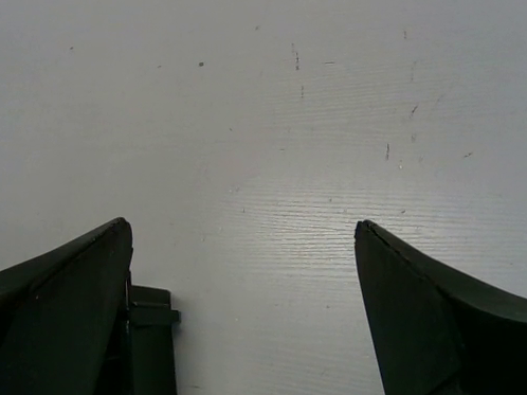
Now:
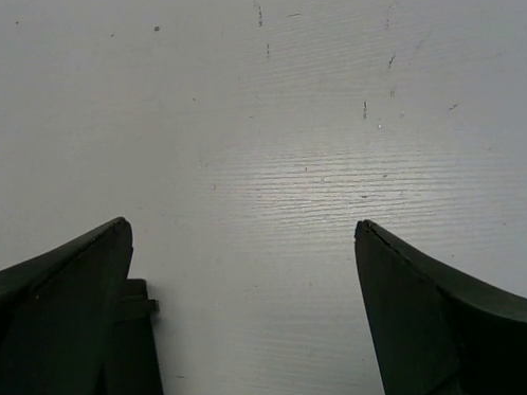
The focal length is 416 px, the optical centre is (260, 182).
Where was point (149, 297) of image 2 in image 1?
[172, 307]
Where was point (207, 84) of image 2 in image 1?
[244, 117]
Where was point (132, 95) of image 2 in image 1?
[173, 121]
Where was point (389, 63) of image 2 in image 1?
[412, 111]
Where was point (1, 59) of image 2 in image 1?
[52, 79]
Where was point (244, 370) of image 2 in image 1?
[259, 384]
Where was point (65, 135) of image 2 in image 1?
[105, 151]
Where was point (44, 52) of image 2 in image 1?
[94, 76]
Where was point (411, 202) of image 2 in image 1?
[425, 238]
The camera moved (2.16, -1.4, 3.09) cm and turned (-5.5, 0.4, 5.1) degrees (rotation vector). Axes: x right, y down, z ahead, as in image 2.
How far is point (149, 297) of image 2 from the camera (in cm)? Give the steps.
In image 1: (172, 307)
Lens distortion: small
Without the rotation = (172, 307) rotated by (5.5, -0.4, -5.1) degrees = (181, 272)
Disparity in x = 181 - 149 = 32 px
Pixels from centre = 181 - 260 = -79 px
Depth = (focal length * move right - pixels from centre * move ahead) / disparity = (416 * 2.16 - (-79) * 3.09) / 32 = (898.56 - (-244.11)) / 32 = 1142.67 / 32 = 35.7 cm
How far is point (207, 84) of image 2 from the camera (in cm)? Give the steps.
In image 1: (244, 117)
Lens distortion: small
Without the rotation = (244, 117) rotated by (5.5, -0.4, -5.1) degrees = (233, 77)
Disparity in x = 233 - 207 = 26 px
Pixels from centre = 233 - 260 = -27 px
Depth = (focal length * move right - pixels from centre * move ahead) / disparity = (416 * 2.16 - (-27) * 3.09) / 26 = (898.56 - (-83.43)) / 26 = 981.99 / 26 = 37.8 cm
